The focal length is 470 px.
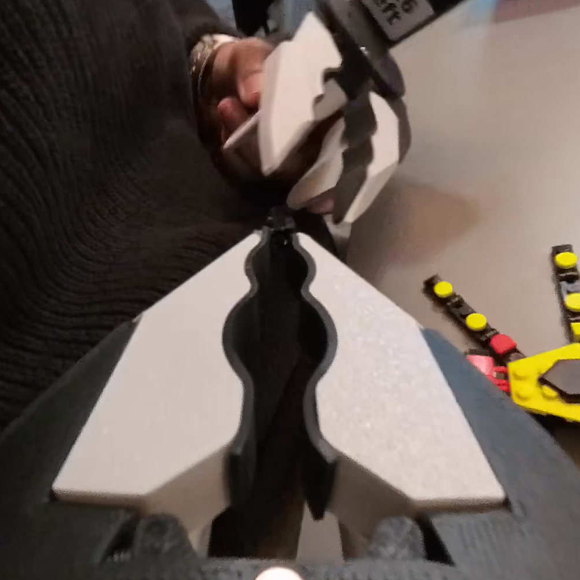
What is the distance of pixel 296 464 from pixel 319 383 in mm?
132

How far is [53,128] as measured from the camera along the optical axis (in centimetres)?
17.8

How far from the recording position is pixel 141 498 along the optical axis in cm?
6.4

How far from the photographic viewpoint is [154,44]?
24.4 centimetres

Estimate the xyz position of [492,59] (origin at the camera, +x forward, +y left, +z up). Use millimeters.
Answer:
(354, -154, 177)

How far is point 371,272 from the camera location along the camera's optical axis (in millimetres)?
256

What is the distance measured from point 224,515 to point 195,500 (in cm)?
14.3

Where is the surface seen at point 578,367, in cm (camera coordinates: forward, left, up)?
(16.2, -9.8, -2.6)

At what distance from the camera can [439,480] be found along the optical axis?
67mm

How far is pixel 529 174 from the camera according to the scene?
262 mm

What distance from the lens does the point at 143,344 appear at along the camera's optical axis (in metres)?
0.089

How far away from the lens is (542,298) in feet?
0.685

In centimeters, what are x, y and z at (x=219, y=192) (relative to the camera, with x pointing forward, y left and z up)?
(26.8, 4.1, 5.7)

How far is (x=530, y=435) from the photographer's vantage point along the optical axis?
0.242 ft
